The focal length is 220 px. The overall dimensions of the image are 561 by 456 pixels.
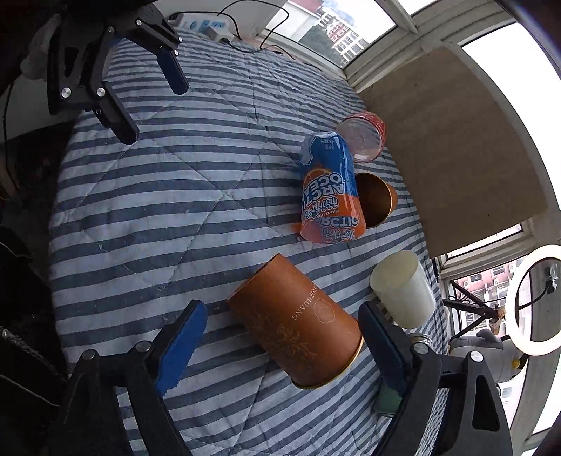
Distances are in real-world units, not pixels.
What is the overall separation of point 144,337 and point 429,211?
0.604 metres

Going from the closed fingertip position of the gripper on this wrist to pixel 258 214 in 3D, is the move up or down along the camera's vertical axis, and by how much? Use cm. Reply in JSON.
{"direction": "up", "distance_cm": 6.3}

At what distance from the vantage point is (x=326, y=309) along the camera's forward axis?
13.2 cm

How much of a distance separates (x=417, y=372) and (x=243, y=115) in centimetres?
28.8

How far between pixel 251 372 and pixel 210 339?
44mm

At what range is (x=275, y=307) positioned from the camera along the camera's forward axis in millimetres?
124

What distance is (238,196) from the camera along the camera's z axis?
0.638 feet

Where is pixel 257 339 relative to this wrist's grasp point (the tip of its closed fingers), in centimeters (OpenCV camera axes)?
(-1.7, 2.8, 0.4)

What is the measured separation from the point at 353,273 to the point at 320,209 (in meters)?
0.109

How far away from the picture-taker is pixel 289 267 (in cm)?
13.9

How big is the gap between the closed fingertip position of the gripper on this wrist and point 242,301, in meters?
0.026

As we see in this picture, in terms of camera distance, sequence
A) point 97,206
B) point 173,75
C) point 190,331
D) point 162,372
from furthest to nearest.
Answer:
point 173,75
point 97,206
point 190,331
point 162,372

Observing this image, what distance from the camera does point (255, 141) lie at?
229 millimetres

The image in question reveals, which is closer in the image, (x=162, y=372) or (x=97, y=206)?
(x=162, y=372)

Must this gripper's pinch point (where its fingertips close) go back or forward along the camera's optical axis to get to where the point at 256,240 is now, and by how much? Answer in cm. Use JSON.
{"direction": "forward", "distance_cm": 6.2}

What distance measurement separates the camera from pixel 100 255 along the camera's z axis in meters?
0.112

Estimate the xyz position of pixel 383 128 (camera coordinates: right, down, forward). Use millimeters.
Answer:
(180, -202, 316)

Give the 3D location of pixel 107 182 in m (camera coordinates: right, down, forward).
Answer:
(-0.140, -0.049, 0.127)

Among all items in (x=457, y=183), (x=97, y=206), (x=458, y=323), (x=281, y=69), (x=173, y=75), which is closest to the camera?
(x=97, y=206)

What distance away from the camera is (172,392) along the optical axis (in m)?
0.111

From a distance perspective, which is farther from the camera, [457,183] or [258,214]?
[457,183]

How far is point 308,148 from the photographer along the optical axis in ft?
0.719

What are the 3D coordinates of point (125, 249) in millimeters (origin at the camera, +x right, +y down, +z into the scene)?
(-112, 5, 125)

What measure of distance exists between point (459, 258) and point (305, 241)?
0.553 metres

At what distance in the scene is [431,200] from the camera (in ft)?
1.497

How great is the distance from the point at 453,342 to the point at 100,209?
0.784 m
